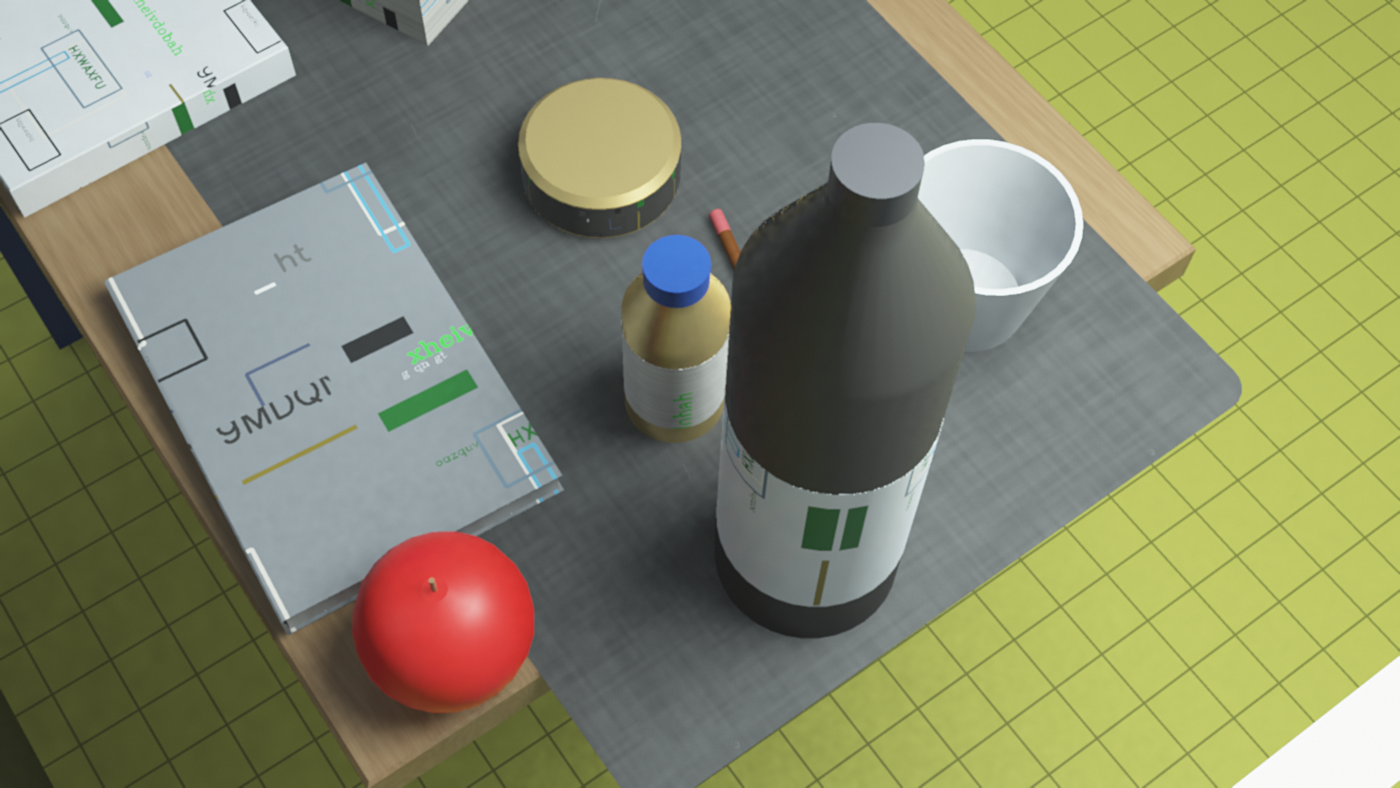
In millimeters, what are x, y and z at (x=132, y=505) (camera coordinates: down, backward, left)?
(104, -1602, 529)

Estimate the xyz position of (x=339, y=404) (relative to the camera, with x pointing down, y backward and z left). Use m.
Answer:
(0.005, -0.836, 0.175)

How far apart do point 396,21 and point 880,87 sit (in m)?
0.274

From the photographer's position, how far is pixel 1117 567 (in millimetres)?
1591

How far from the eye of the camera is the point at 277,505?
0.809 meters

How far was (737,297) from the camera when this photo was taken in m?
0.613

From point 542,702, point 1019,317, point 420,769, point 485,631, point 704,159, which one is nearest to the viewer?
point 485,631

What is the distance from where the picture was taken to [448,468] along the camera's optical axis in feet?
2.692

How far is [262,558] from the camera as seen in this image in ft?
2.612

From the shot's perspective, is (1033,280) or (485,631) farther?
(1033,280)

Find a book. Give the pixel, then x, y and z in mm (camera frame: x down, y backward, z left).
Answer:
[330,391], at (-1, -840, 181)

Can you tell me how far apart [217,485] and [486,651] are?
0.570 feet

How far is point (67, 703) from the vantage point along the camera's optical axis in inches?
59.38

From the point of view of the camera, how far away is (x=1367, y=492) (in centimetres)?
163.4

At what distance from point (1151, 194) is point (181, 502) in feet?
3.359

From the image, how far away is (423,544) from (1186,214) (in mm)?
1239

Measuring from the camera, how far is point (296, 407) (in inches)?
32.87

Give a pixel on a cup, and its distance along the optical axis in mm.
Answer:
[1003,227], 883 mm

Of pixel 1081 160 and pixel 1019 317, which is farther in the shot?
pixel 1081 160
